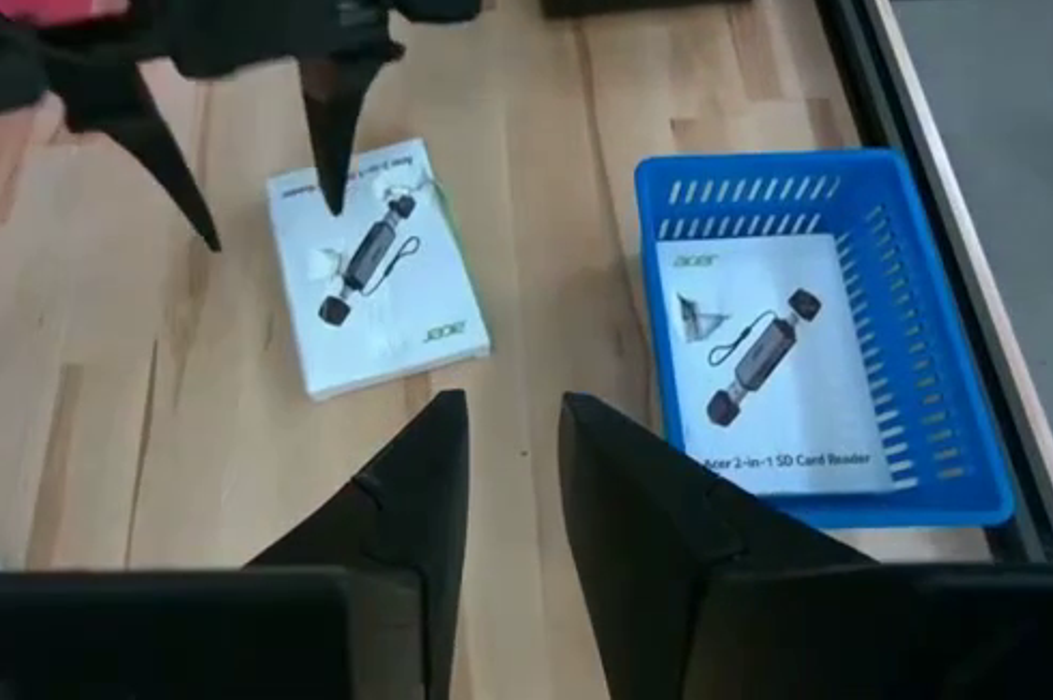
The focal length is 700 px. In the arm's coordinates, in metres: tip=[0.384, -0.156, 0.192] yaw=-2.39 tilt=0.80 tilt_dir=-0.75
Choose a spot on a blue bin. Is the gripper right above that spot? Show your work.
Blue bin: pixel (948, 402)
Going straight down, the gripper lands at: (515, 561)
Offset right in the image ≈ 0.164 m
Offset up in the image ≈ 0.051 m
Image right, in the arm's axes = (cos(yaw), sin(yaw)) = (cos(-2.39), sin(-2.39)) = (-0.731, -0.683)
Image up, in the arm's axes = (-sin(yaw), cos(yaw)) = (0.683, -0.731)
Move = offset right * image right + offset up * image up = 0.164 * (-0.731, -0.683) + 0.051 * (0.683, -0.731) = (-0.085, -0.149) m
Target = tip + move = (0.384, -0.156) + (-0.085, -0.149) = (0.299, -0.305) m
Distance to move = sqrt((-0.085)^2 + (-0.149)^2) = 0.172 m
Lined up (within 0.02 m)? 0.172 >= 0.02, so no
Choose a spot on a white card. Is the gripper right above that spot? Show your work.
White card: pixel (372, 295)
Going straight down, the gripper lands at: (515, 561)
Offset right in the image ≈ -0.063 m
Offset up in the image ≈ 0.113 m
Image right, in the arm's axes = (cos(yaw), sin(yaw)) = (cos(-2.39), sin(-2.39)) = (-0.731, -0.683)
Image up, in the arm's axes = (-sin(yaw), cos(yaw)) = (0.683, -0.731)
Move = offset right * image right + offset up * image up = -0.063 * (-0.731, -0.683) + 0.113 * (0.683, -0.731) = (0.123, -0.040) m
Target = tip + move = (0.384, -0.156) + (0.123, -0.040) = (0.507, -0.196) m
Distance to move = sqrt(0.123^2 + (-0.040)^2) = 0.129 m
Lined up (within 0.02 m)? 0.129 >= 0.02, so no
